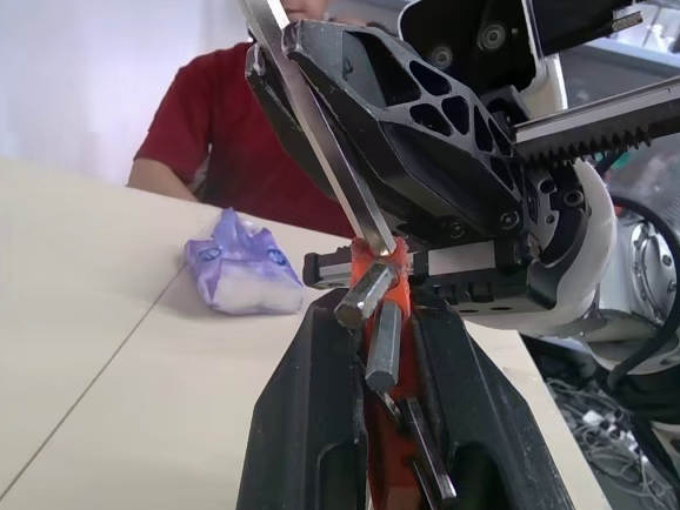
(1) For the log: distance between the loose hex key located at <318, 122> and the point at <79, 380>?
[A] 13 in
[B] 9 in
[C] 25 in
[D] 18 in
Solution: [A] 13 in
(2) Depth-wise, which is further back, the point at <39, 458> or the loose hex key located at <318, 122>?
[A] the point at <39, 458>
[B] the loose hex key located at <318, 122>
Solution: [A] the point at <39, 458>
(3) The point at <675, 313> is how far from the holder located at <394, 487>?
[A] 8 in
[B] 2 in
[C] 4 in
Solution: [A] 8 in
(4) Depth check: is the point at <12, 147> in front of the holder located at <394, 487> from the camera's point of view?
[A] No
[B] Yes
Solution: [A] No
(5) What distance is the point at <675, 313> from the camera at?
[A] 12 in
[B] 8 in
[C] 6 in
Solution: [B] 8 in
(6) Does the camera see the point at <370, 47> at a greater distance than the point at <206, 126>?
[A] No
[B] Yes
Solution: [A] No
(7) Could you check if the point at <418, 444> is closer to the camera than 1 in?
[A] Yes
[B] No
Solution: [B] No
(8) Tell me the distance from the viewpoint to the point at <79, 380>.
[A] 22 in
[B] 13 in
[C] 7 in
[D] 38 in
Solution: [B] 13 in
